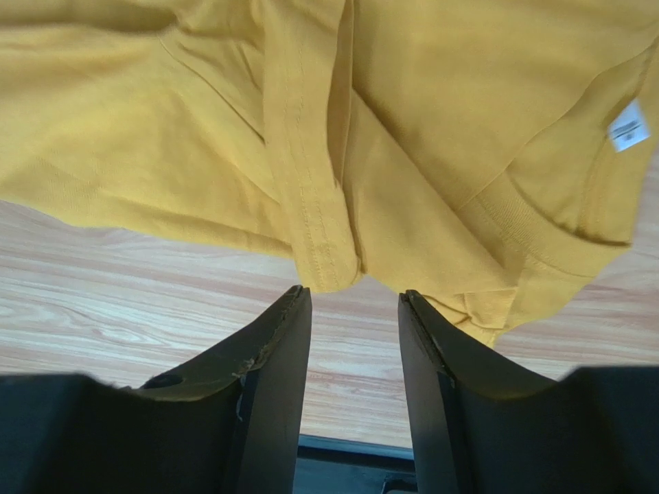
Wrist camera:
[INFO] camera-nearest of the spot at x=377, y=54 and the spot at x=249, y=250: the spot at x=377, y=54
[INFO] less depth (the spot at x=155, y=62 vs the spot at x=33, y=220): the spot at x=155, y=62
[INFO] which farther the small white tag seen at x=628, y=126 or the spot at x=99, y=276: the spot at x=99, y=276
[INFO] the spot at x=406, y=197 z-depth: 20.5 centimetres
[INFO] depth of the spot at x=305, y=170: 19.2 centimetres
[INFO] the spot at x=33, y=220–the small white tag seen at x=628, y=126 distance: 31.1 centimetres
